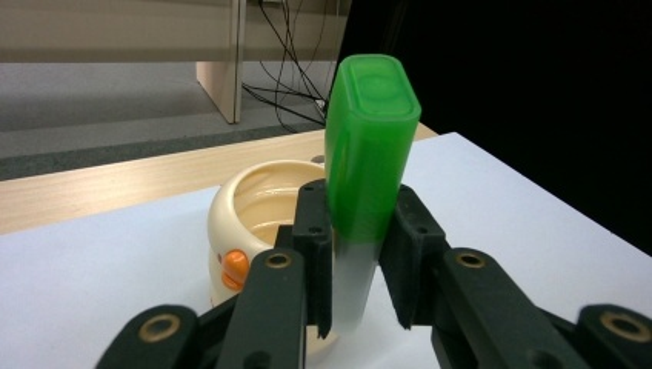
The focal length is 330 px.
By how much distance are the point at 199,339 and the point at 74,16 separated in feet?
5.492

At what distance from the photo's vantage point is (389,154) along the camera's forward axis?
0.075 metres

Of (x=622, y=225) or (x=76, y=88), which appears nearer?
(x=622, y=225)

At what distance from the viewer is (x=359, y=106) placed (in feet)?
0.235

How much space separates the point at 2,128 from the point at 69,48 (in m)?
0.519

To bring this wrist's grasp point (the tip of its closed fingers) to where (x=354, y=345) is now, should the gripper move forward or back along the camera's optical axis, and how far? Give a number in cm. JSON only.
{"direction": "forward", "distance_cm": 12.9}

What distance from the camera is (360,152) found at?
0.246 feet

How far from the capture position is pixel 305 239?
7.8cm

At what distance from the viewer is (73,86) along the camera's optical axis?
1.847m

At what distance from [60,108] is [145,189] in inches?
70.68

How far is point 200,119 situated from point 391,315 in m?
1.827

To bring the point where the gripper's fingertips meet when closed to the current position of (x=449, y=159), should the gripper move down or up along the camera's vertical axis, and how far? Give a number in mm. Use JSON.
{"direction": "up", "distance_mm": 46}

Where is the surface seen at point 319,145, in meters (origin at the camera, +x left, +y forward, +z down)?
(0.010, 0.498, -0.059)

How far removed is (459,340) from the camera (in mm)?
68

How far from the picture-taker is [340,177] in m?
0.083

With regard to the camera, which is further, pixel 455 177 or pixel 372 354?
pixel 455 177

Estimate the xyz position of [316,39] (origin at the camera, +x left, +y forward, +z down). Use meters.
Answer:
(0.055, 1.822, -0.797)

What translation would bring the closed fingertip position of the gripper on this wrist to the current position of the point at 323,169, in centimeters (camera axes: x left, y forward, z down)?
(1.1, 11.7, -1.8)

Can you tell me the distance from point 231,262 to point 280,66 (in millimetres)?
2294

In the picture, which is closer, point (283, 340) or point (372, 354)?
point (283, 340)

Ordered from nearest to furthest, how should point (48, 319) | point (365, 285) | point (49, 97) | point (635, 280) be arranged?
point (365, 285), point (48, 319), point (635, 280), point (49, 97)

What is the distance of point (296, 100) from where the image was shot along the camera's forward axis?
7.441ft

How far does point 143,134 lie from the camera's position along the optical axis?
1.642 m

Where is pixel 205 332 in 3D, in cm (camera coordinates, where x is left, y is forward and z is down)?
(2.3, 6.4, 2.8)

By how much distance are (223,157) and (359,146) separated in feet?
1.246

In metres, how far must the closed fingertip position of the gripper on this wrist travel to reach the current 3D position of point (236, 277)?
0.084

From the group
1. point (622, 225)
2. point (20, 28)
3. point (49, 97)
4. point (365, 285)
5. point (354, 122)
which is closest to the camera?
point (354, 122)
